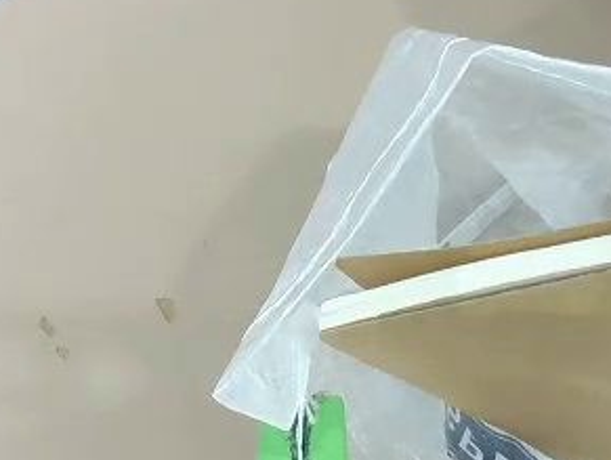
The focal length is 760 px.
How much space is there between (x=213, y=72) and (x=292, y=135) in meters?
0.052

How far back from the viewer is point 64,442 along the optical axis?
1.122 ft

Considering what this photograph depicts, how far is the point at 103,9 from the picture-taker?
37.9 cm

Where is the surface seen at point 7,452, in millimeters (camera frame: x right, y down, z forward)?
(-144, 108, 338)

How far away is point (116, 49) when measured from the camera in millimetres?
376

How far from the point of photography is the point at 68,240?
358 millimetres

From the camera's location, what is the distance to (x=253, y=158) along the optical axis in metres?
0.373

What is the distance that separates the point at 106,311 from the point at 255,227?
3.26 inches

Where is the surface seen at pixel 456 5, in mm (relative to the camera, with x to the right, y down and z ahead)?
(82, -122, 396)

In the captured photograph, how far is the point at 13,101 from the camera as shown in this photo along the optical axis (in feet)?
1.203

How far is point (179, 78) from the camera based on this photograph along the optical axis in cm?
37.7

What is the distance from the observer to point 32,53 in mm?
372

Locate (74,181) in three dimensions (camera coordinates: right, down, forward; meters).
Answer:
(-0.114, -0.024, 0.363)

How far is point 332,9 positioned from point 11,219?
0.647 feet

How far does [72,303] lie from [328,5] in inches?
7.92

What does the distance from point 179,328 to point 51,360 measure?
6.4 cm

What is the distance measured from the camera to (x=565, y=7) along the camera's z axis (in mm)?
400

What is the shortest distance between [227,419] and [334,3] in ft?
0.719
